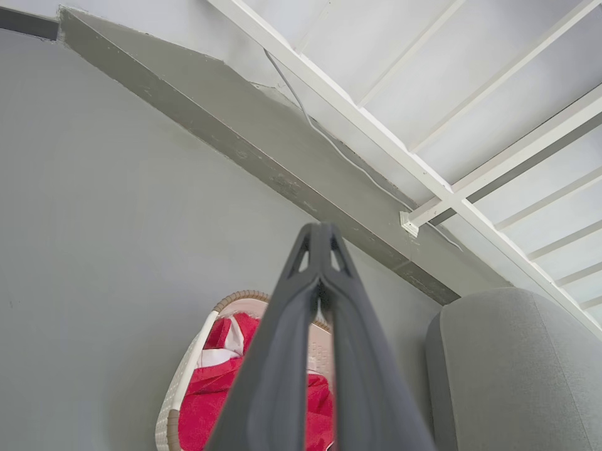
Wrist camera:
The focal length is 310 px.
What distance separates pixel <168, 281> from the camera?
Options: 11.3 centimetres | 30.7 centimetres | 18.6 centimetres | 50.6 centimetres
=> 50.6 centimetres
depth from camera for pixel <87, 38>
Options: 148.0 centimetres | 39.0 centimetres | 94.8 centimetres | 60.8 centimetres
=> 60.8 centimetres
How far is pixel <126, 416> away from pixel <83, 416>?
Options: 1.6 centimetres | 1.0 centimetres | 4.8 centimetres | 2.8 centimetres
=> 4.8 centimetres
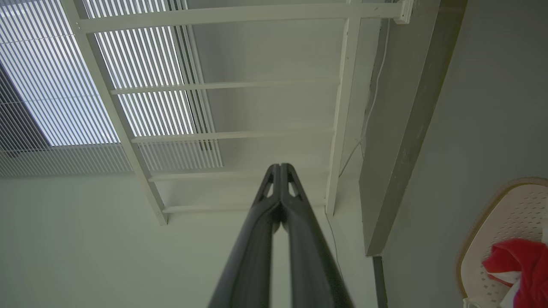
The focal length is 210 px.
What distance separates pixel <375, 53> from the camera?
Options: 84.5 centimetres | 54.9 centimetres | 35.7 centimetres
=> 84.5 centimetres
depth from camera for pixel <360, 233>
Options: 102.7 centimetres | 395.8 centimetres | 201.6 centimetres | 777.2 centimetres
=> 102.7 centimetres
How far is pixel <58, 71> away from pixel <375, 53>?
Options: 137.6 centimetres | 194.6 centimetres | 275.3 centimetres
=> 137.6 centimetres
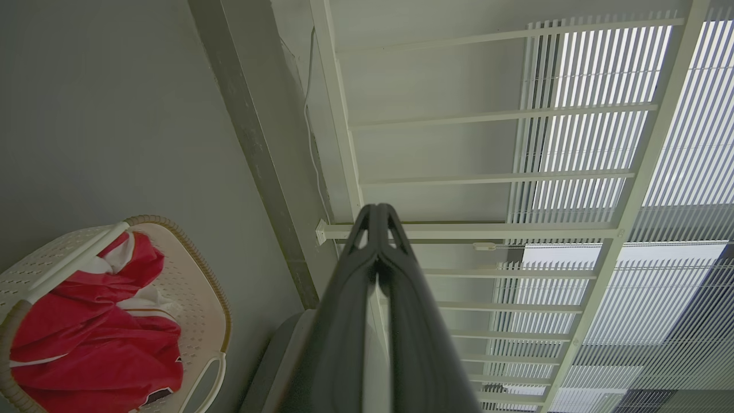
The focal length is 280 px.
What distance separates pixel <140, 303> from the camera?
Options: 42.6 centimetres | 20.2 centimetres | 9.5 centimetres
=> 42.6 centimetres
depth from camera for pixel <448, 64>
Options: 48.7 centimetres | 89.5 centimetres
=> 89.5 centimetres
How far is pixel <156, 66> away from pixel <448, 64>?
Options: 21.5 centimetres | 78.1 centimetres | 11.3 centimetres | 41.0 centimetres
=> 78.1 centimetres
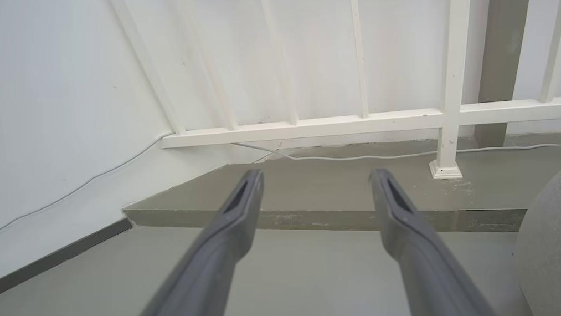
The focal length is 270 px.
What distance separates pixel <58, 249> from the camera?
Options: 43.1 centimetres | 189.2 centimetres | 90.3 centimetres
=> 90.3 centimetres
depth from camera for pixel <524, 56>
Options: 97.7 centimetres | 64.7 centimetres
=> 64.7 centimetres
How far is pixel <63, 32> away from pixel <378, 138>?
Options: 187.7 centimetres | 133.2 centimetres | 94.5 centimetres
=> 94.5 centimetres
